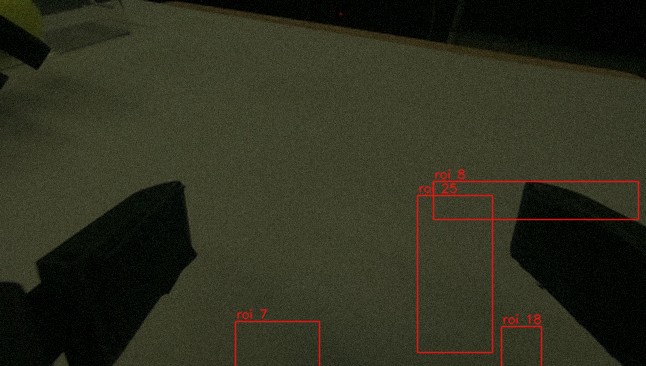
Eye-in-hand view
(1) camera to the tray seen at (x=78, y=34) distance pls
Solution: about 381 millimeters
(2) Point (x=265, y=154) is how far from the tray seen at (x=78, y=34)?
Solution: about 324 millimeters
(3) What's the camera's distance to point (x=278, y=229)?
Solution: about 179 millimeters
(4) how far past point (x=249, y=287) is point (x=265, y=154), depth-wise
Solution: about 79 millimeters
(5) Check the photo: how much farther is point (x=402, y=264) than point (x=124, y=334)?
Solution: about 100 millimeters
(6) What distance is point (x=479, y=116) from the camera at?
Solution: about 282 millimeters
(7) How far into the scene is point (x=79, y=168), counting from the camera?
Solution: about 215 millimeters
